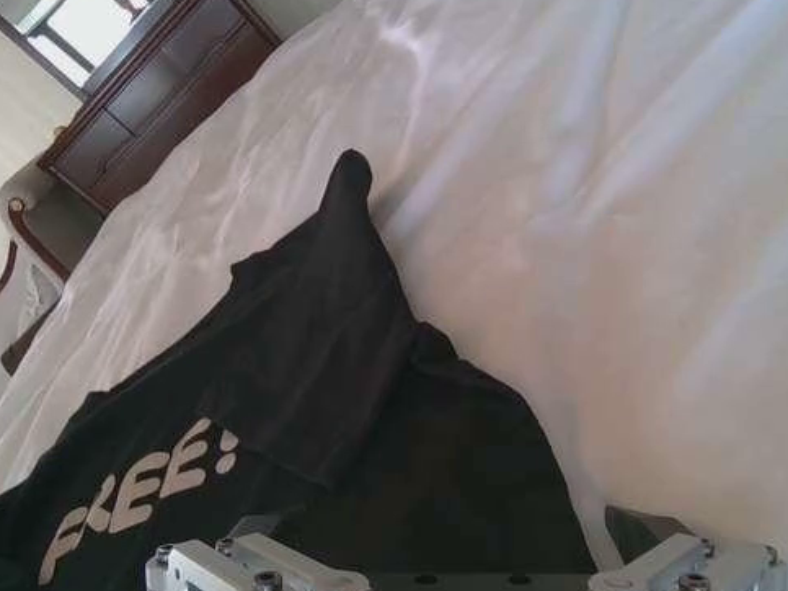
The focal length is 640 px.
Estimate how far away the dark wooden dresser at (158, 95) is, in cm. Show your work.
Physical size ≈ 109.4 cm
Opposite edges: (72, 187), (247, 3)
Size in pixels = √((247 - 72)² + (187 - 3)²) = 254 px
Depth = focal length · physical size / size in pixels = 640 · 109.4 / 254 = 275.7 cm
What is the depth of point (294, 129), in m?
0.75
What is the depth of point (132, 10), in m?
2.82
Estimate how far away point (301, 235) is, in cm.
50.0
